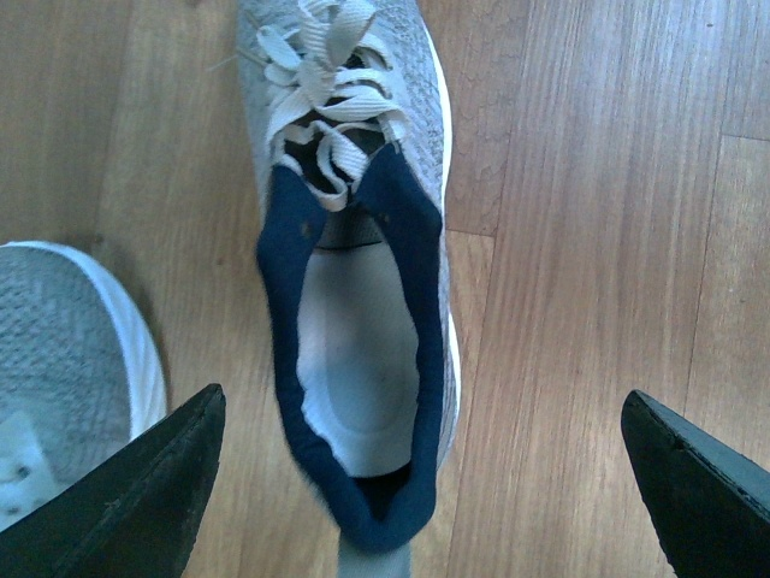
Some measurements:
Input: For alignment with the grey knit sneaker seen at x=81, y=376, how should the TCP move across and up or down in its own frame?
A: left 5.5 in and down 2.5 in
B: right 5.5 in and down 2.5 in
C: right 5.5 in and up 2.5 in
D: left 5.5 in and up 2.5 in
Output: A
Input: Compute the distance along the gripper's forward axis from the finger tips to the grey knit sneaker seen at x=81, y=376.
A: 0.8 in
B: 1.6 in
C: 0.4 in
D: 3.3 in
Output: D
